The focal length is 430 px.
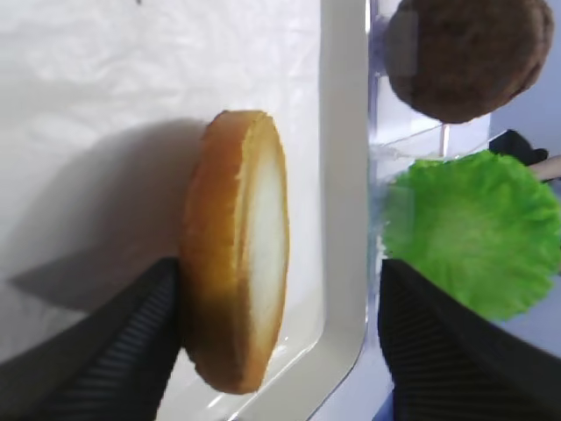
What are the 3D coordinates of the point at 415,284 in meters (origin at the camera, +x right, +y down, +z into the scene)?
(0.031, 0.022, 0.099)

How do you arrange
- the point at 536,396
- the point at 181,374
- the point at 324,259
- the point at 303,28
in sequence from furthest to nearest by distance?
the point at 324,259 > the point at 303,28 > the point at 181,374 > the point at 536,396

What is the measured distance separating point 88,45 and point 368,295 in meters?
0.206

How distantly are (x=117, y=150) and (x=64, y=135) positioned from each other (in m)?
0.018

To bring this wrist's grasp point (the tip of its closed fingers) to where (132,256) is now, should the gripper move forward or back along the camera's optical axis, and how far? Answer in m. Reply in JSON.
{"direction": "forward", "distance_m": 0.033}

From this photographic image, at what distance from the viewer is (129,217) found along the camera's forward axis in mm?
150

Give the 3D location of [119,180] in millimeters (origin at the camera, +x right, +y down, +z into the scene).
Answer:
(-55, -3, 146)

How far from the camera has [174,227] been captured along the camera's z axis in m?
0.167

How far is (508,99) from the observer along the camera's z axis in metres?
0.254

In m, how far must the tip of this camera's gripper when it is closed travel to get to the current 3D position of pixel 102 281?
0.066

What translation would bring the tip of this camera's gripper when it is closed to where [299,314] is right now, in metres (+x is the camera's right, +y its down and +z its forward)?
(0.009, 0.044, 0.129)

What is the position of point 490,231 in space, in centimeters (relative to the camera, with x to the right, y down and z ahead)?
(13.9, 2.7, 28.7)

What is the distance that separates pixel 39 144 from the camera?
125mm

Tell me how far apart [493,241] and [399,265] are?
8.18 inches

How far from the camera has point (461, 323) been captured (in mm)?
83

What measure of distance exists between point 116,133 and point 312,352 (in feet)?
0.602

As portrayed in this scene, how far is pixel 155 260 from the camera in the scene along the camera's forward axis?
0.162 m

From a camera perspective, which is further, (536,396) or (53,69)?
(53,69)

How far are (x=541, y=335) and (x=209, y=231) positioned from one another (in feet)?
6.398

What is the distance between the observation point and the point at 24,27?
118 mm

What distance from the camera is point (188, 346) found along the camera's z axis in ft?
0.377

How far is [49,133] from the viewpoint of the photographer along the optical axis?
4.98 inches

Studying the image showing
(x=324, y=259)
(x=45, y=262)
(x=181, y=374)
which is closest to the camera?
(x=45, y=262)

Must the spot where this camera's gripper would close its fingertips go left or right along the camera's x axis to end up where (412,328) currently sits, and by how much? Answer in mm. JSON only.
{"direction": "right", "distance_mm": 28}

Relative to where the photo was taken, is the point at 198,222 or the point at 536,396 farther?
the point at 198,222

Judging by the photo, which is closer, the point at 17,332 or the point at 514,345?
the point at 514,345

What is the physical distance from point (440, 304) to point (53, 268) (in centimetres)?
11.1
